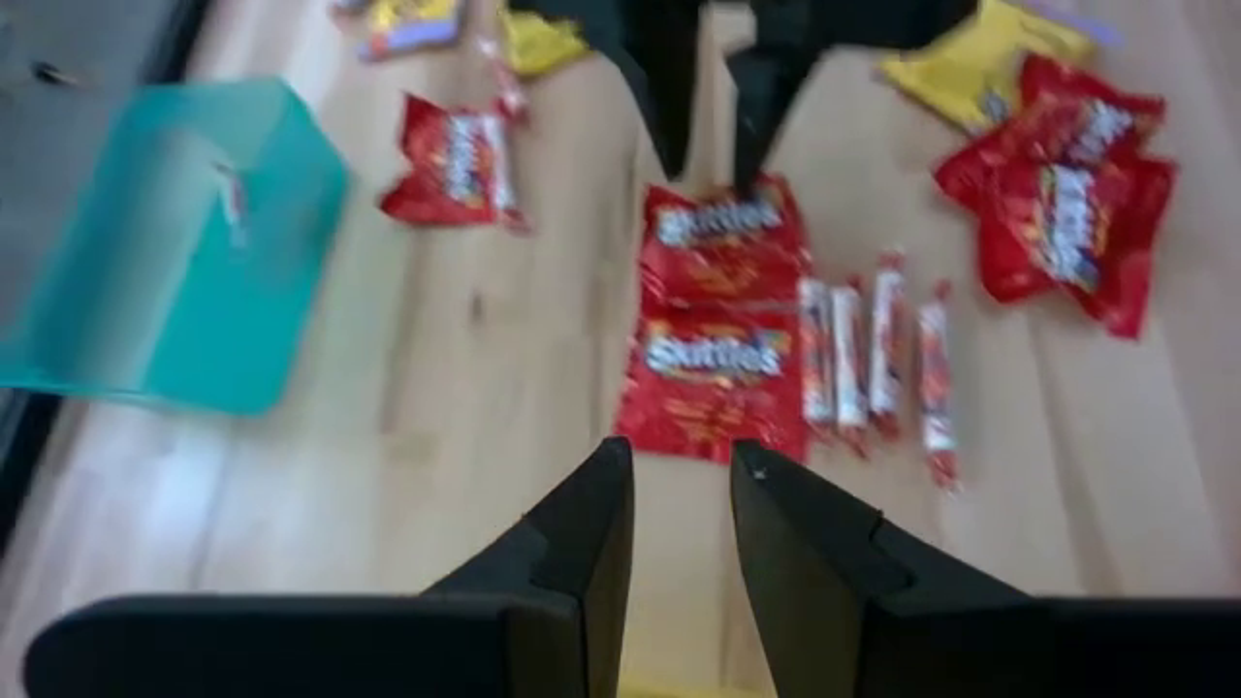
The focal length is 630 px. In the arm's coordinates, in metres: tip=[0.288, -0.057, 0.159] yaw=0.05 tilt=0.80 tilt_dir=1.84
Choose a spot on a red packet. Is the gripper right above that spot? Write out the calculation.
Red packet: pixel (454, 192)
Spot straight below the gripper: (743, 565)
Error right in the picture ≈ -0.146 m
Error up in the picture ≈ 0.205 m
Picture right, in the arm's axes = (cos(yaw), sin(yaw)) = (cos(0.05), sin(0.05)) = (0.999, 0.050)
Picture up, in the arm's axes = (-sin(yaw), cos(yaw)) = (-0.050, 0.999)
Move = error right × picture right + error up × picture up = -0.146 × (0.999, 0.050) + 0.205 × (-0.050, 0.999) = (-0.156, 0.197) m
Goal = tip + move = (0.288, -0.057) + (-0.156, 0.197) = (0.132, 0.140) m
Length of the move = √((-0.156)² + 0.197²) = 0.251 m
Lined up (within 0.02 m)? 0.251 ≥ 0.02, so no
